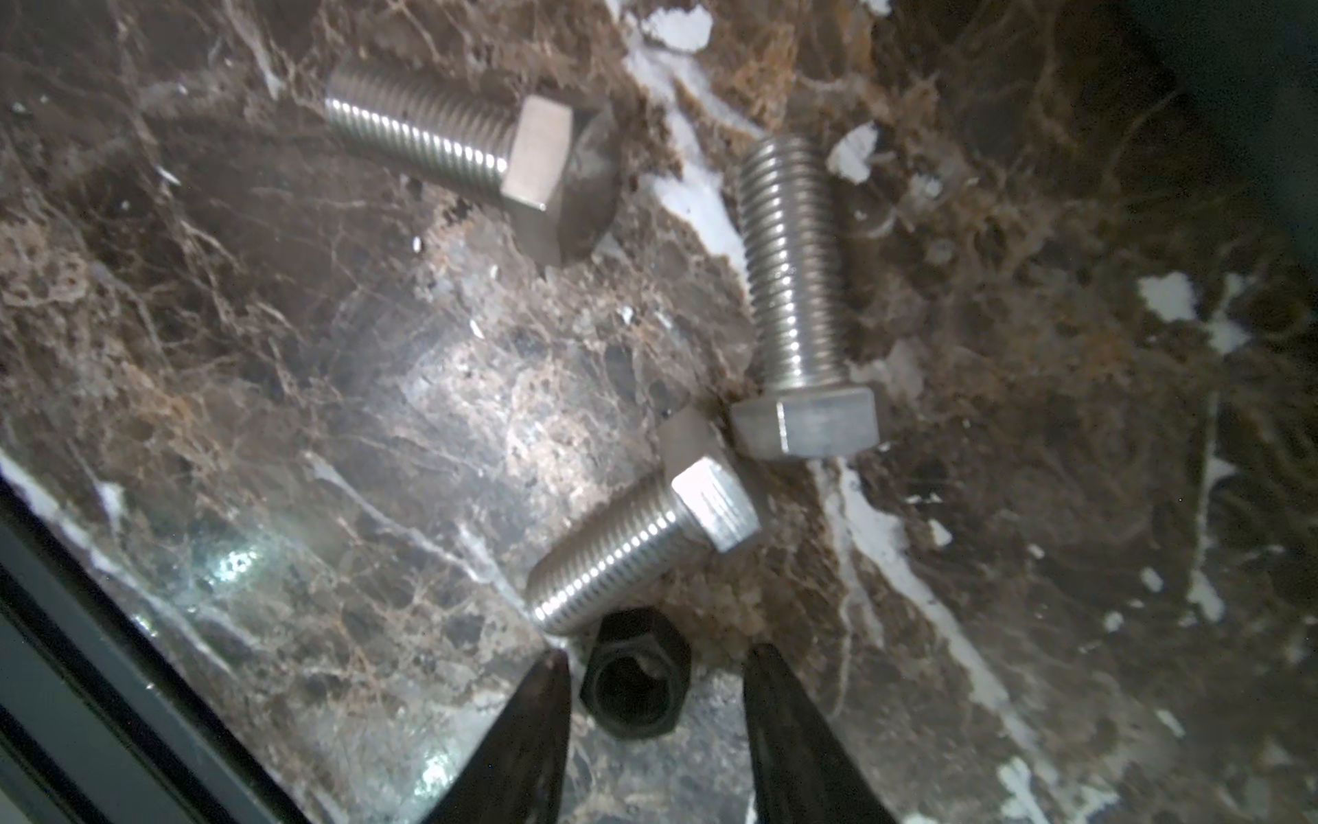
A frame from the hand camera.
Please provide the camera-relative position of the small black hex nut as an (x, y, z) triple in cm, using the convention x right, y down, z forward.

(-0.5, 5.6, 10.0)

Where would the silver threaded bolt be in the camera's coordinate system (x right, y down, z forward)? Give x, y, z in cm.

(-0.4, 2.4, 8.2)

